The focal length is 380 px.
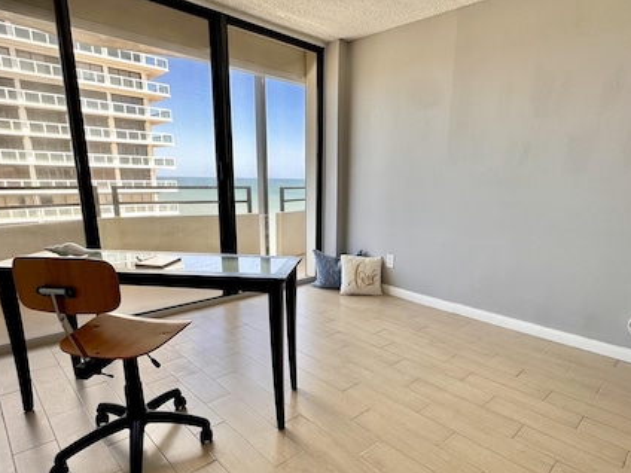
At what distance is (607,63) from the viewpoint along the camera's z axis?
2.36 m

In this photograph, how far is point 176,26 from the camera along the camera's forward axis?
3.18 m

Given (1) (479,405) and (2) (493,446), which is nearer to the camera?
(2) (493,446)

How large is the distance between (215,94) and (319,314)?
6.64 ft

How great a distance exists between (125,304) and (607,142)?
3747 millimetres

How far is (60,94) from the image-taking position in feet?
8.74

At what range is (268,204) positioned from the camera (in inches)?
184

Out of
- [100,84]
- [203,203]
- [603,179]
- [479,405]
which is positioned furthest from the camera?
[203,203]

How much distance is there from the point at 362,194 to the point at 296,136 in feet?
3.29

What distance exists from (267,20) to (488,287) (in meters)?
2.98

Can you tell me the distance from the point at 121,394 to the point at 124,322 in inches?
23.0

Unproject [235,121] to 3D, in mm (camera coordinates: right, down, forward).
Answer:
(-683, -988, 3499)

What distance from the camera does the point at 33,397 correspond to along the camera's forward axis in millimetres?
1963

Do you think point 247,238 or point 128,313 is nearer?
point 128,313

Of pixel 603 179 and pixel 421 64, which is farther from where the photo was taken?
pixel 421 64

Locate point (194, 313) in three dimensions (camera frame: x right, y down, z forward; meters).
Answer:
(-1.03, 0.68, 3.27)

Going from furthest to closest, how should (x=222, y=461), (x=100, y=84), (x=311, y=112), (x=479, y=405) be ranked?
(x=311, y=112) → (x=100, y=84) → (x=479, y=405) → (x=222, y=461)

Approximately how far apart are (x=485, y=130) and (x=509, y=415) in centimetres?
212

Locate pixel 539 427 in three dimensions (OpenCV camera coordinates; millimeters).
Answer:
(1092, 934, 1687)

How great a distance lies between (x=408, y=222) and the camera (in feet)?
11.7

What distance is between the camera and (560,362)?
233 centimetres

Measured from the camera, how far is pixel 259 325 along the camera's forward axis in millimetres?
2959

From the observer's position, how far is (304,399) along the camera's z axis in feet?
6.36
